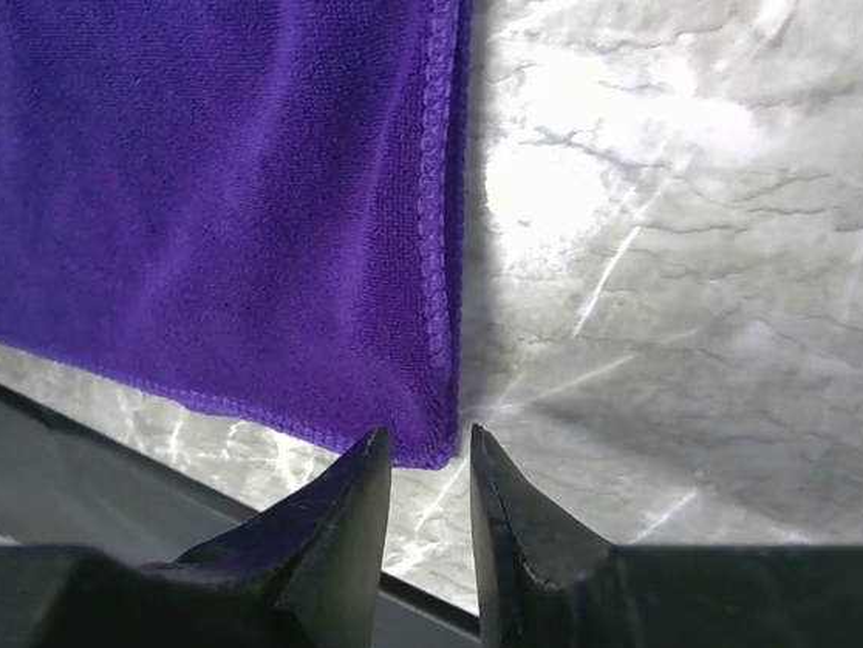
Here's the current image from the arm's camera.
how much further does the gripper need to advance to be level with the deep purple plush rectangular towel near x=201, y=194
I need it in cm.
Close to 7.0 cm.
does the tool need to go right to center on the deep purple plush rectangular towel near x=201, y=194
No.
